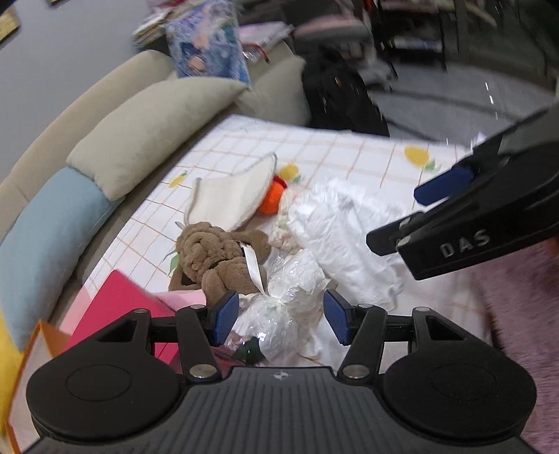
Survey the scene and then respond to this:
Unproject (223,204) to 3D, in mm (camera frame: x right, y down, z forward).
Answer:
(-81, -41, 364)

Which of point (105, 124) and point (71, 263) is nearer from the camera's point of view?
point (71, 263)

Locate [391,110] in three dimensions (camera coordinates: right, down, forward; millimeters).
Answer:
(540, -595, 1081)

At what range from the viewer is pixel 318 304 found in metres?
0.23

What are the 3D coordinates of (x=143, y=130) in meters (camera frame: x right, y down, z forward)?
(-0.303, -0.226, 0.484)

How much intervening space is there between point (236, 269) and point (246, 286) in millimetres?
19

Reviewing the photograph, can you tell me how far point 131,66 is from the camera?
0.93m

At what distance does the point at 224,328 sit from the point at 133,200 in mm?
508

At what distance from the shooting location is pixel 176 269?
0.997ft

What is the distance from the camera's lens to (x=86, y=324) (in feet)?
0.56

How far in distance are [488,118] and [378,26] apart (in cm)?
74.2

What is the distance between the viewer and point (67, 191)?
18.03 inches

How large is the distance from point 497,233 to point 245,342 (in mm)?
173

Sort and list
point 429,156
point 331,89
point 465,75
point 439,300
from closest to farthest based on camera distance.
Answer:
1. point 439,300
2. point 429,156
3. point 331,89
4. point 465,75

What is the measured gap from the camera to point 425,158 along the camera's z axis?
0.32 meters

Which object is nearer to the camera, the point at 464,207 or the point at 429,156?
the point at 464,207

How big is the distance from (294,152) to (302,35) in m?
1.12

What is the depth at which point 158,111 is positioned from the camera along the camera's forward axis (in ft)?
1.69

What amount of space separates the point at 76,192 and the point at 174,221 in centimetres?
30.0

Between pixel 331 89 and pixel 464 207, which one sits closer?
pixel 464 207

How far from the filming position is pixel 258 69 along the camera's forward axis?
28.76 inches

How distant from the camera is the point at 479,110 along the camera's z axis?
92.2 centimetres

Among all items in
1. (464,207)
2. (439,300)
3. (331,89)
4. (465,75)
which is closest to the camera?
(464,207)
